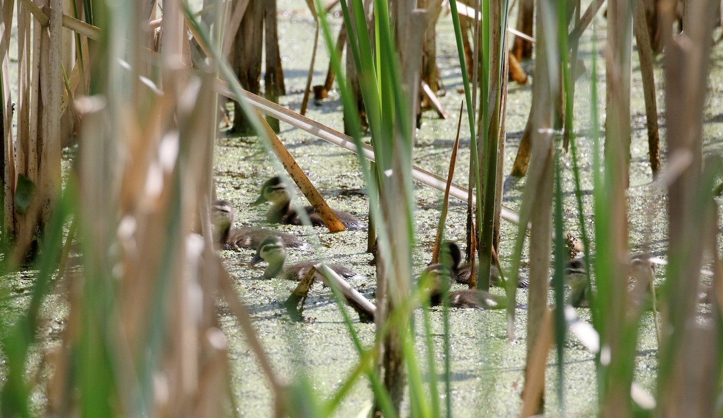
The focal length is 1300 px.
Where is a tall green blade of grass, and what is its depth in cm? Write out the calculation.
Location: (596, 212)
Opposite edges: (593, 28), (601, 403)
Size in pixels = sqrt((601 - 593)**2 + (403 - 28)**2) = 375 px
Real size ~ 37.6 cm
Distance = focal length * real size / size in pixels = 1300 * 37.6 / 375 = 130.3 cm
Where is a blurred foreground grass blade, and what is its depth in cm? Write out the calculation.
Location: (558, 280)
Opposite edges: (561, 49), (561, 414)
Size in pixels = 414 - 49 = 365 px
Real size ~ 37.2 cm
Distance = focal length * real size / size in pixels = 1300 * 37.2 / 365 = 132.5 cm
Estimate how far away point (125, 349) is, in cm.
118.4
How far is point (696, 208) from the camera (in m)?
1.24
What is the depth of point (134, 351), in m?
1.20
